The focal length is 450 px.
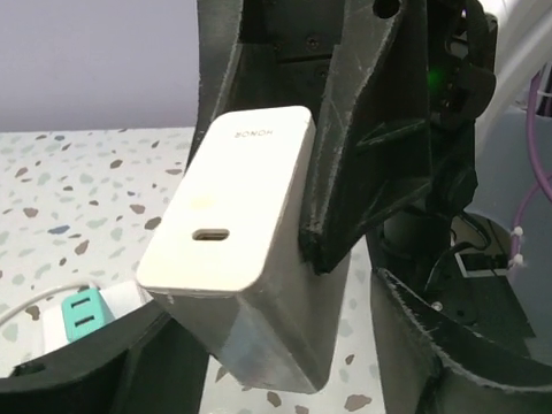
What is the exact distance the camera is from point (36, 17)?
596 millimetres

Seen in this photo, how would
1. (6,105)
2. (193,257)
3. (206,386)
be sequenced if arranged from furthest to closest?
(6,105)
(206,386)
(193,257)

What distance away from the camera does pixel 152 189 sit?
546mm

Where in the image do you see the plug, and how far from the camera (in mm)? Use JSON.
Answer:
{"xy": [247, 223], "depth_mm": 92}

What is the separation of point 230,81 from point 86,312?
24.4cm

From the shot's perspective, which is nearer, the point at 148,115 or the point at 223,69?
the point at 223,69

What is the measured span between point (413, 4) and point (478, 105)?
0.174 meters

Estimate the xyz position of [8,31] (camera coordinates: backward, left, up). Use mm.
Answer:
(-608, 345, 227)

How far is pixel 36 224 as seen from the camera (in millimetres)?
510

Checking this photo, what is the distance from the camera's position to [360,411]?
32.7 cm

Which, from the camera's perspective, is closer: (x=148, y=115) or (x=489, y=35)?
(x=489, y=35)

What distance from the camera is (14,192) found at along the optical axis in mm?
556

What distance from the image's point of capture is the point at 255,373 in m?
0.117

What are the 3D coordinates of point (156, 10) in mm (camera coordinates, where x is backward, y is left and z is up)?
(-585, 152, 251)

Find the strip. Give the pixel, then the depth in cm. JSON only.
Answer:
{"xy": [86, 309], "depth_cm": 32.3}

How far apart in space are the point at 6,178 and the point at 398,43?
0.573 metres

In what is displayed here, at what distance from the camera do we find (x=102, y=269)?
17.85 inches

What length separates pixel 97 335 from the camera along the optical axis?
93 mm

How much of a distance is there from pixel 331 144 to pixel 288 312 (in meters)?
0.043
